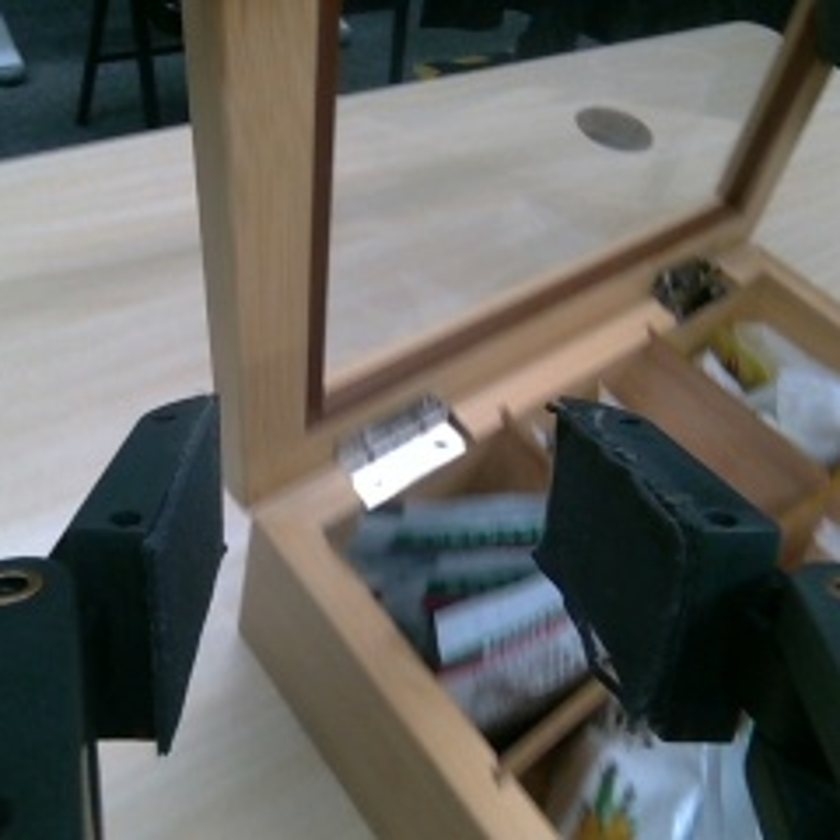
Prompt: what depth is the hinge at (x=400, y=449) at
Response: It's roughly 20.6 centimeters from the lens.

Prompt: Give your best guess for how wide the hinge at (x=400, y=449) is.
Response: Just about 1.8 centimeters.

